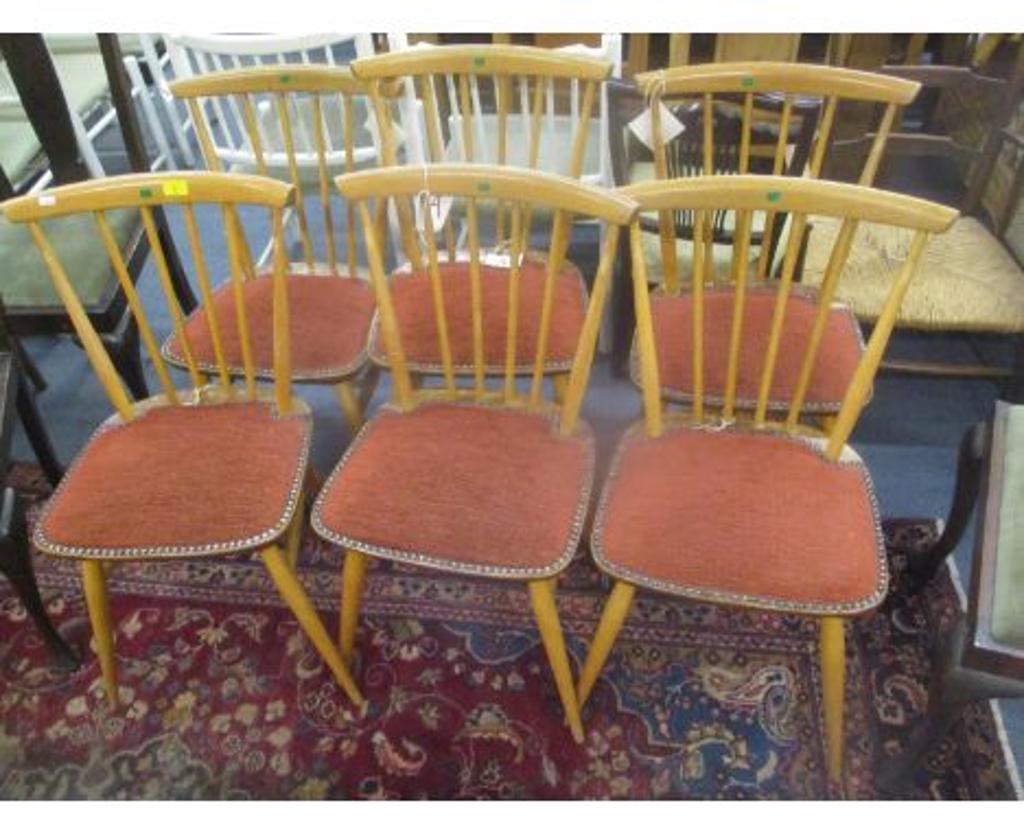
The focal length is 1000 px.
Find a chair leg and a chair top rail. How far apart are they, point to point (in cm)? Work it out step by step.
Chair leg: pixel (556, 651), depth: about 148.6 cm
Chair top rail: pixel (790, 198), depth: about 130.3 cm
Difference across the image: about 70.2 cm
Depth difference = 148.6 - 130.3 = 18.3 cm
Straight-line distance = sqrt(difference across the image^2 + depth difference^2) = sqrt(70.2^2 + 18.3^2) = 72.5 cm
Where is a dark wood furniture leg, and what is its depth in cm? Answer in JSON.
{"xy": [957, 508], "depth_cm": 158.2}
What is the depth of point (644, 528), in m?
1.370
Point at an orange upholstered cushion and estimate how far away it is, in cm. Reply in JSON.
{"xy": [742, 521], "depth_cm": 135.8}
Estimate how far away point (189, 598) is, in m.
1.798
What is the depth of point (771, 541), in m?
1.336
